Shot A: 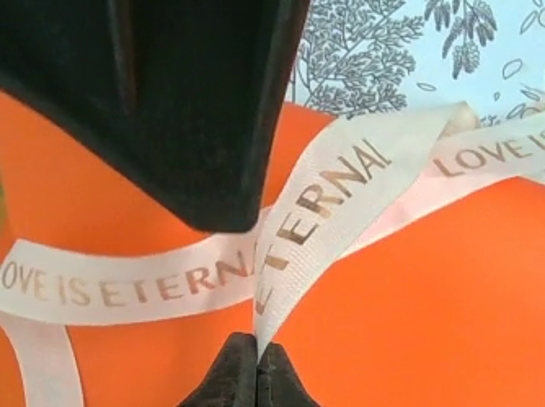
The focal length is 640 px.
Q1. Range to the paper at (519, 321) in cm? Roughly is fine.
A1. 19

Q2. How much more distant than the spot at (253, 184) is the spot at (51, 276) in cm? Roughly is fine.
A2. 9

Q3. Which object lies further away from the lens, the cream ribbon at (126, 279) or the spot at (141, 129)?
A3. cream ribbon at (126, 279)

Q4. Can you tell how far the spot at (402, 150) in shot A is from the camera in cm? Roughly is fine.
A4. 21

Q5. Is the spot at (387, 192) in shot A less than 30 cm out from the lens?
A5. Yes

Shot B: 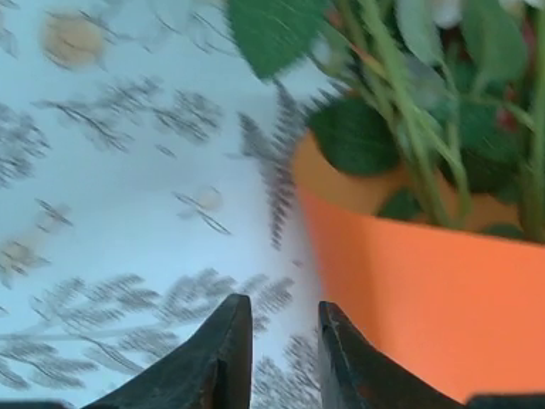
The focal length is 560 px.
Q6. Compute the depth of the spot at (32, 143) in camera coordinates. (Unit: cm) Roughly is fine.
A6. 17

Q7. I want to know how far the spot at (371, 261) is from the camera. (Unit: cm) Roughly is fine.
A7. 17

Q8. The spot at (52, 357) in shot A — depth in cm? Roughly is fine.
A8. 22

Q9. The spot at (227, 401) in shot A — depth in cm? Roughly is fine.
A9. 10

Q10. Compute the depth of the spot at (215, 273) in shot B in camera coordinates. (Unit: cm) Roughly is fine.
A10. 19

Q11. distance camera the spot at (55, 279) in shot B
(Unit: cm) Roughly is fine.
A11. 17

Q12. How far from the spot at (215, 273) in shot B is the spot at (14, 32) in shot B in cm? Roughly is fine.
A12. 10

